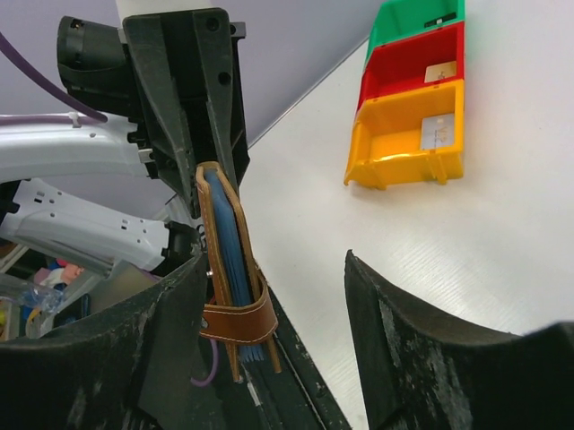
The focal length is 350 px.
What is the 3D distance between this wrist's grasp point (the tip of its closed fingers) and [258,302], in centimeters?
2.6

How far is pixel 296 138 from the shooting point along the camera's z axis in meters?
0.718

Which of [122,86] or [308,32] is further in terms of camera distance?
[308,32]

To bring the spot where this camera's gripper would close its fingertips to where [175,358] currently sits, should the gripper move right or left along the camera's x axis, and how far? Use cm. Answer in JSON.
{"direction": "left", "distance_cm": 2.8}

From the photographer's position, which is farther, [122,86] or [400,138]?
[400,138]

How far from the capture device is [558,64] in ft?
1.635

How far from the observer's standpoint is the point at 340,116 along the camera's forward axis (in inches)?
26.76

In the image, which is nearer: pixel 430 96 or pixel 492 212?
pixel 492 212

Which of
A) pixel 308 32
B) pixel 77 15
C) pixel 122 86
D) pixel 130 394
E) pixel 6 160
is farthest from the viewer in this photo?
pixel 308 32

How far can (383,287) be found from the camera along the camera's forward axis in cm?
10.4

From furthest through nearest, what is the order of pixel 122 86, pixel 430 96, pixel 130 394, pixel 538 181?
pixel 430 96 → pixel 538 181 → pixel 122 86 → pixel 130 394

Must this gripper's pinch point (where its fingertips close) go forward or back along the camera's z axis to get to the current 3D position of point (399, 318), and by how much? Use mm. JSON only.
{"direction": "back", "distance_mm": 68}

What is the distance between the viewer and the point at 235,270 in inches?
6.31

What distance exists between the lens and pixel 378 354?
0.093 meters

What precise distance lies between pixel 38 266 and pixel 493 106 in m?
2.670

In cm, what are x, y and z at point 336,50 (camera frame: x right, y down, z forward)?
(10.7, -37.7, 79.3)

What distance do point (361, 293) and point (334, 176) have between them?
20.38 inches

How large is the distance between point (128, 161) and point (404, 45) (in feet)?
1.538

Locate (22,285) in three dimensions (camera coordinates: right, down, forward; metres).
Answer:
(-0.644, 0.166, 0.840)

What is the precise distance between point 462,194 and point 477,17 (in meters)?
0.364

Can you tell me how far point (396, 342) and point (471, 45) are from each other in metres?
0.675

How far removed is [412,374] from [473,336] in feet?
0.044

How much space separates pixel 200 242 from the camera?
57.0cm

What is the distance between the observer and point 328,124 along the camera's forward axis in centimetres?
68.7

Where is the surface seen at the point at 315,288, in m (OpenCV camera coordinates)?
(0.039, 0.109, 0.534)

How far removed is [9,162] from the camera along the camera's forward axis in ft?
1.129

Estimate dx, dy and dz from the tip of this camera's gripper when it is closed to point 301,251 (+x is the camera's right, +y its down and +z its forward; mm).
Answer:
(26, 37, 430)
